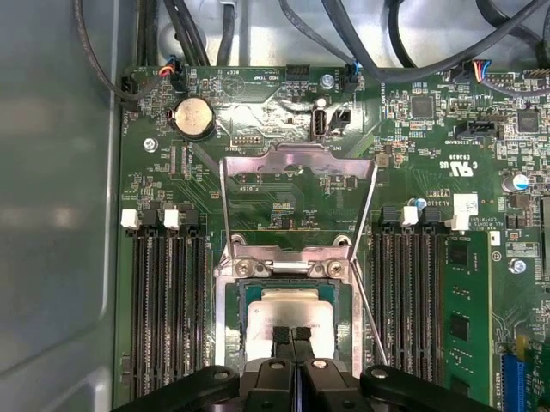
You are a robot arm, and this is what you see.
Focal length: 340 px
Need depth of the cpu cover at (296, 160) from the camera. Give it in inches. ~6.8 inches
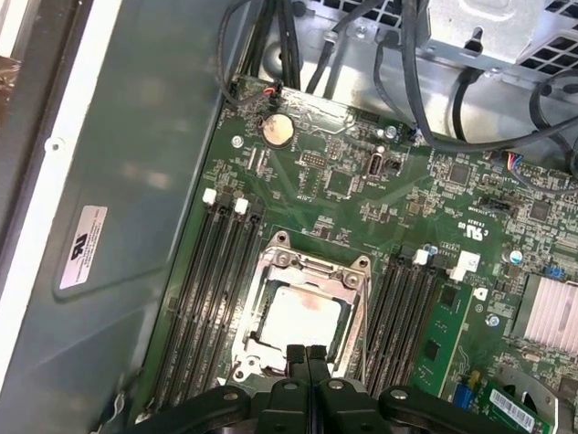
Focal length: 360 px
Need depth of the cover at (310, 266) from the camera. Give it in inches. ~9.1 inches
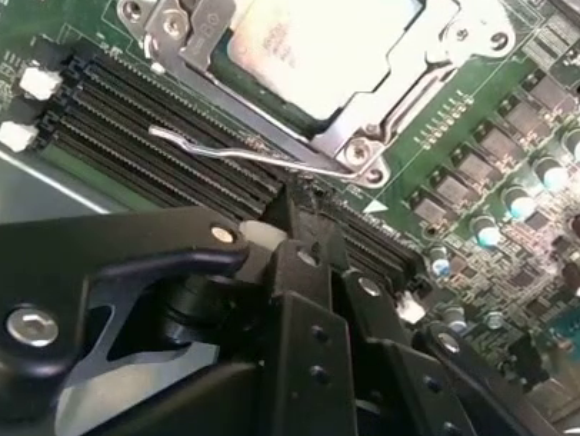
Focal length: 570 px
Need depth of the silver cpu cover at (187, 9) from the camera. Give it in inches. ~6.5 inches
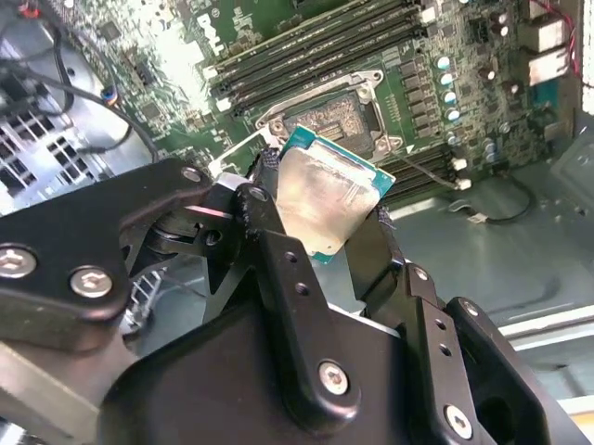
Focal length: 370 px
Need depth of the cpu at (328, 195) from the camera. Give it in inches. ~5.7 inches
